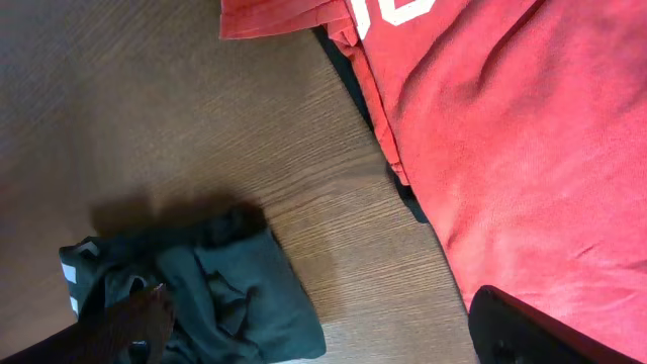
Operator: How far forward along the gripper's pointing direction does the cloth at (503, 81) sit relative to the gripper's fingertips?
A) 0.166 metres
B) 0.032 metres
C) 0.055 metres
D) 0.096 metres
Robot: D
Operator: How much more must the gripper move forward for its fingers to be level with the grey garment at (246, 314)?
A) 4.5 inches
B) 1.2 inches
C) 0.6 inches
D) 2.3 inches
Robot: A
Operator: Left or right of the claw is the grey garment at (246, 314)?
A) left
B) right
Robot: A
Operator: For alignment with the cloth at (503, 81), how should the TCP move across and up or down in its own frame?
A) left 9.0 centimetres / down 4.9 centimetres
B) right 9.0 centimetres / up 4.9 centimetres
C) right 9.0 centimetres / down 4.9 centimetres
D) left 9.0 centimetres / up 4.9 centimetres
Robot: B
